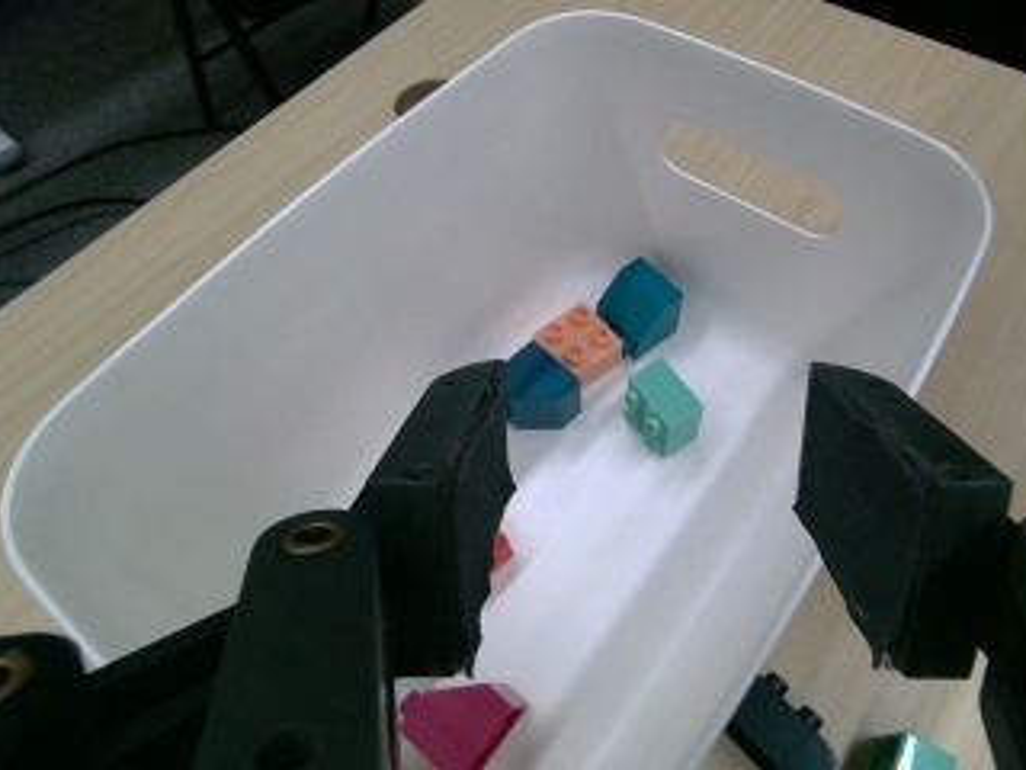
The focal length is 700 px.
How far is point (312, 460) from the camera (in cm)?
27.9
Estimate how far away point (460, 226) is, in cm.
28.7
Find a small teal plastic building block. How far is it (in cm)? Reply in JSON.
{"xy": [662, 409], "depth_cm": 30.3}
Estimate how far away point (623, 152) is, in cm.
31.2
